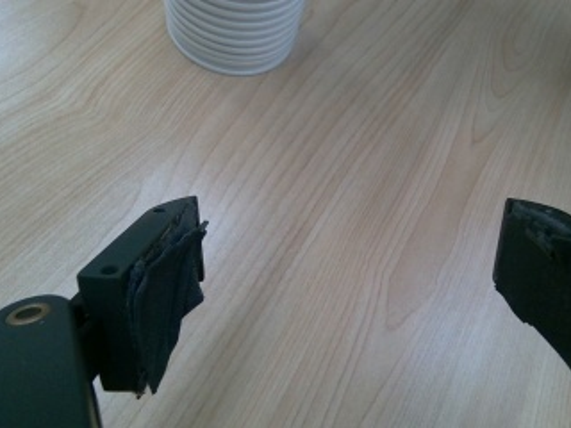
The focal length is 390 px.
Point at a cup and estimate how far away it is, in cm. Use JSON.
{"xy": [232, 34], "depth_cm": 18.6}
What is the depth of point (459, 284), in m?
0.195
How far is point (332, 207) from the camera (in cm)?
19.4
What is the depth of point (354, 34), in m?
0.244
